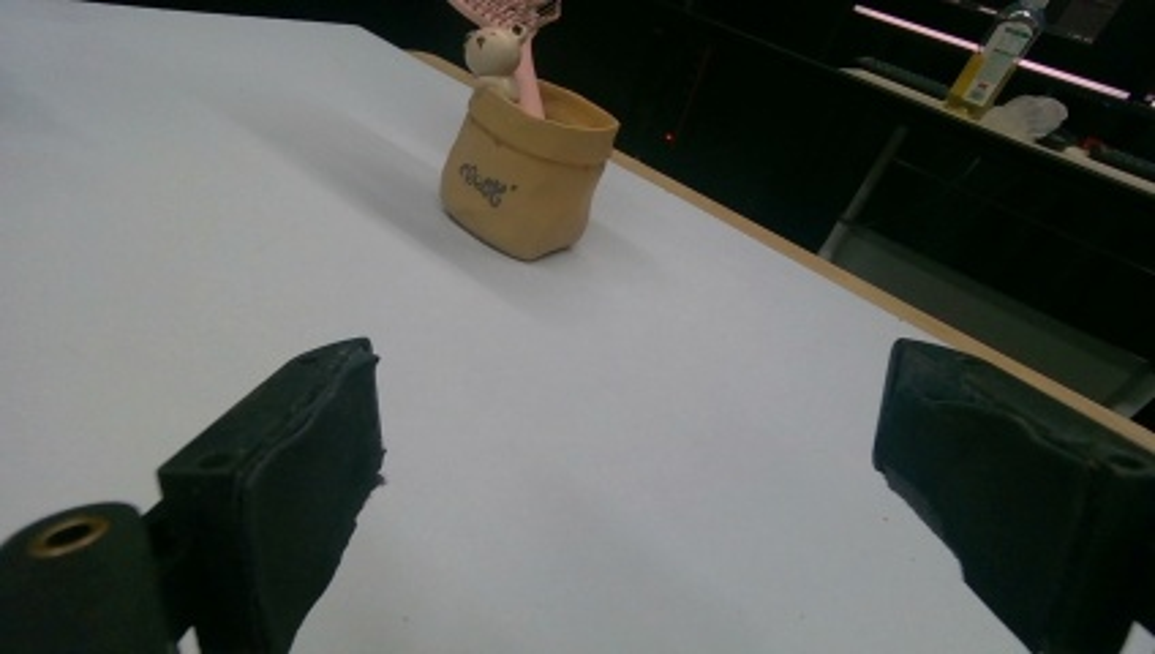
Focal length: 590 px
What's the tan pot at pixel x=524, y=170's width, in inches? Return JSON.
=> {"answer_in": 3}
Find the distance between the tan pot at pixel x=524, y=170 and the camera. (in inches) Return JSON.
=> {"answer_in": 12}
